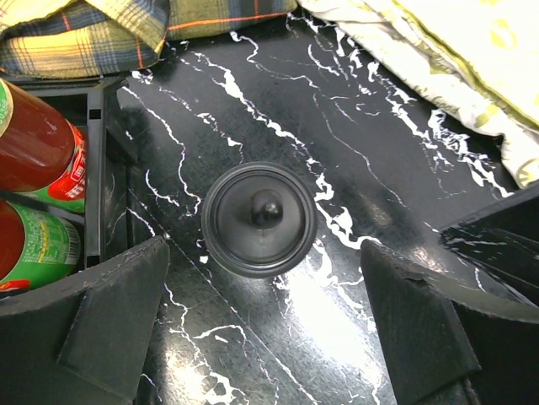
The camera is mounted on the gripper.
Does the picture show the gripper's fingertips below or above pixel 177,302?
above

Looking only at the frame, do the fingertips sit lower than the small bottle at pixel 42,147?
yes

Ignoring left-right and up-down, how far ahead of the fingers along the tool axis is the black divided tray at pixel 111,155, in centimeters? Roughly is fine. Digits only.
10

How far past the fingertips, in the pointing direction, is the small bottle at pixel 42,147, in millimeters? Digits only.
46

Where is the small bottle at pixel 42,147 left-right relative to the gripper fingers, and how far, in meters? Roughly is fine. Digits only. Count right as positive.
-0.11

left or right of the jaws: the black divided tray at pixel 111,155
left

